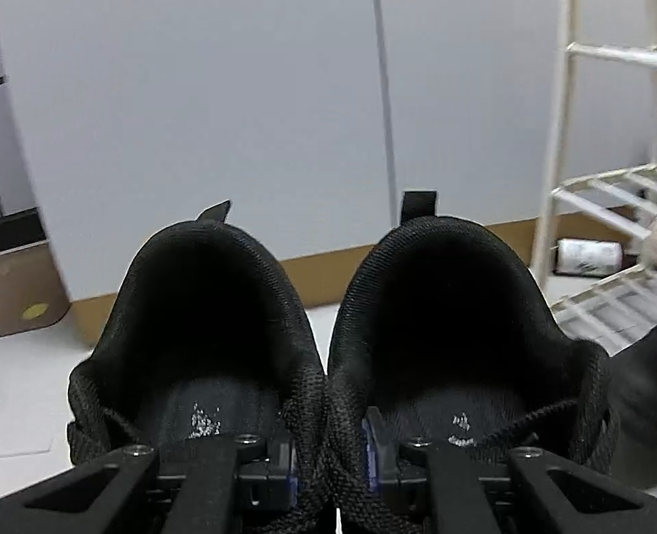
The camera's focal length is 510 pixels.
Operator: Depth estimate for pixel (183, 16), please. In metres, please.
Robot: 0.539 m.
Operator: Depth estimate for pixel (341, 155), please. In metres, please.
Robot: 0.656 m.
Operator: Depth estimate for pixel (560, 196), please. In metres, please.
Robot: 0.528 m.
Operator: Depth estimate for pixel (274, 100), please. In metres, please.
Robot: 0.607 m.
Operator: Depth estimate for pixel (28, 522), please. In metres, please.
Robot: 0.057 m.
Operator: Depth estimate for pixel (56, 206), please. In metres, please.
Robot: 0.611 m.
